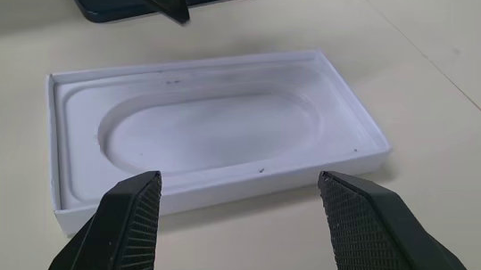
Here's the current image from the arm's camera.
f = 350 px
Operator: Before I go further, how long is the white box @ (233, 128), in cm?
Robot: roughly 18.1cm
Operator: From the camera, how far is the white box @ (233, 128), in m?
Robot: roughly 0.213m
